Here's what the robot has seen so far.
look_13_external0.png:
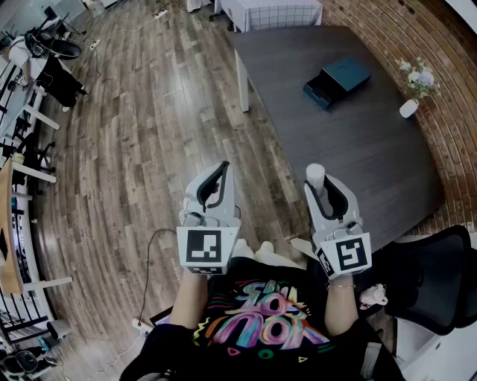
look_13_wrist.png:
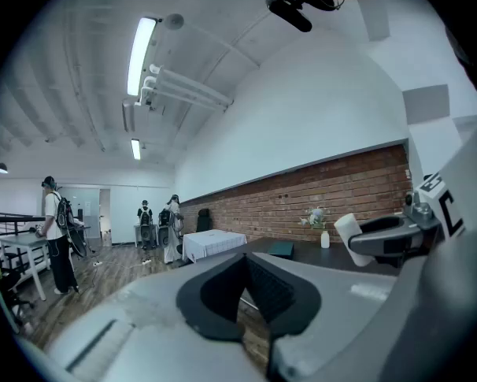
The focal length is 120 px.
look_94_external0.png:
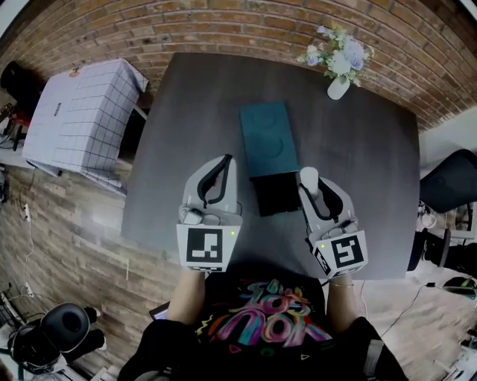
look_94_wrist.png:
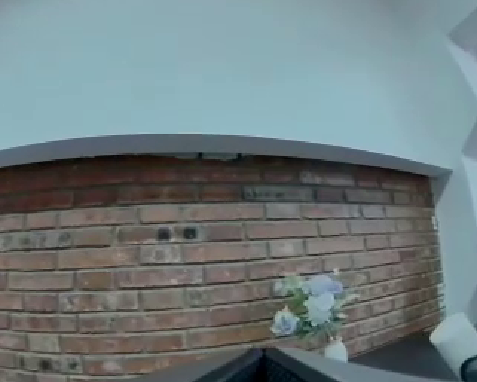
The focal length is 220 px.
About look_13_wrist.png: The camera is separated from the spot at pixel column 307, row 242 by 880 mm.
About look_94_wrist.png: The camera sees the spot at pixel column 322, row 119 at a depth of 621 mm.
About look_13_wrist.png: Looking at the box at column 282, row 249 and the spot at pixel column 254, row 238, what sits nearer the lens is the box at column 282, row 249.
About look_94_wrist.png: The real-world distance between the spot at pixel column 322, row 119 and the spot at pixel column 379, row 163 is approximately 280 mm.
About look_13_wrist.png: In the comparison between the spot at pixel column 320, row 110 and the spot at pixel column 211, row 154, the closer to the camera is the spot at pixel column 320, row 110.
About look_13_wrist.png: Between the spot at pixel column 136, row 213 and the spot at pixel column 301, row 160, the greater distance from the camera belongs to the spot at pixel column 136, row 213.
